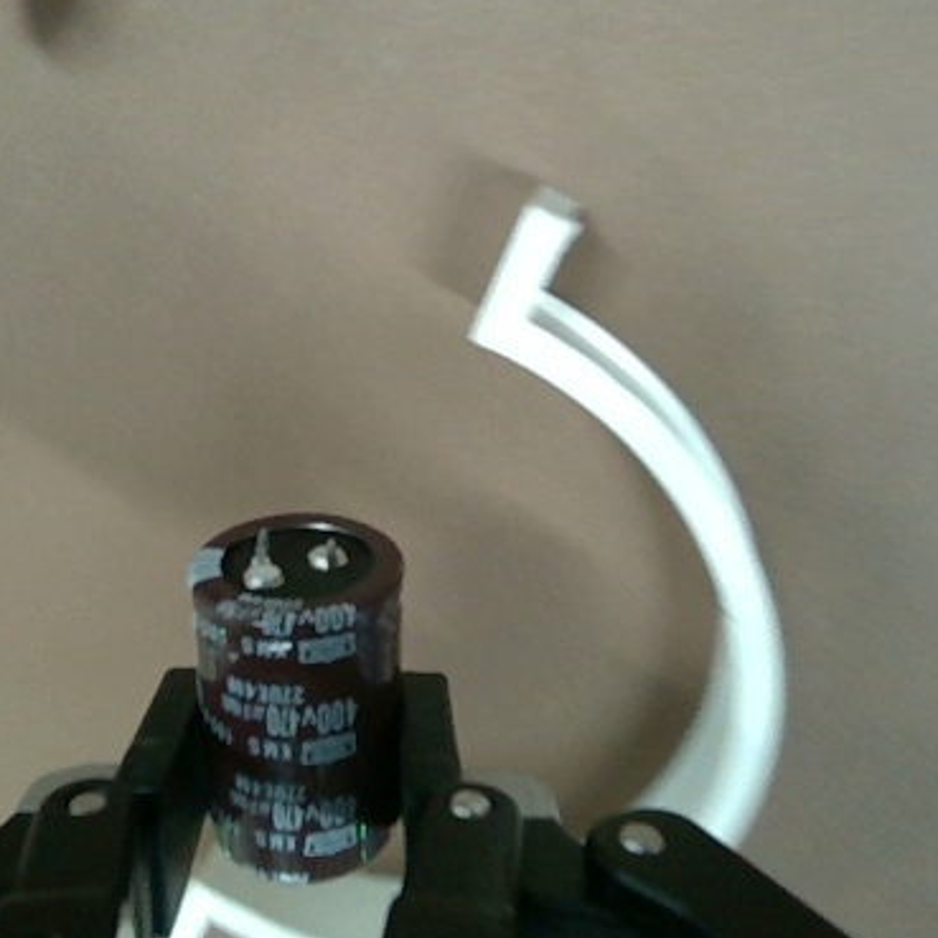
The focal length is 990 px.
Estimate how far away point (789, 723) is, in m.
0.207
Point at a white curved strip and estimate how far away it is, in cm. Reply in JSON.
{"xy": [720, 532], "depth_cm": 17.3}
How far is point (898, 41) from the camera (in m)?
0.162
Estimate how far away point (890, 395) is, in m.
0.181
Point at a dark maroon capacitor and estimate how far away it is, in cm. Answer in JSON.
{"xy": [293, 682], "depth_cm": 12.9}
